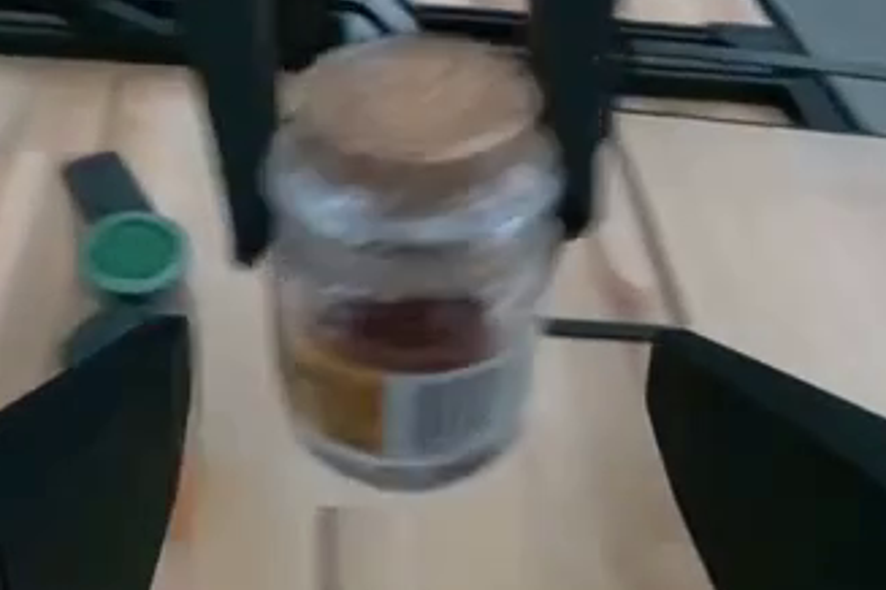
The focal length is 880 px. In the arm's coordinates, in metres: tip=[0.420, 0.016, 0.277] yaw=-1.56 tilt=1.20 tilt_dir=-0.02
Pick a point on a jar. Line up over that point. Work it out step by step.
Jar: pixel (402, 271)
Going straight down, the gripper lands at: (415, 409)
Error right in the picture: about -0.003 m
Error up in the picture: about 0.007 m
Picture right, in the arm's axes = (cos(yaw), sin(yaw)) = (cos(-1.56), sin(-1.56)) = (0.011, -1.000)
Picture up, in the arm's axes = (-sin(yaw), cos(yaw)) = (1.000, 0.011)
Move = error right * picture right + error up * picture up = -0.003 * (0.011, -1.000) + 0.007 * (1.000, 0.011) = (0.007, 0.003) m
New position = tip + move = (0.420, 0.016) + (0.007, 0.003) = (0.427, 0.019) m
Length of the move = sqrt(0.007^2 + 0.003^2) = 0.008 m
Already lined up (within 0.02 m)? 0.008 < 0.02, so yes
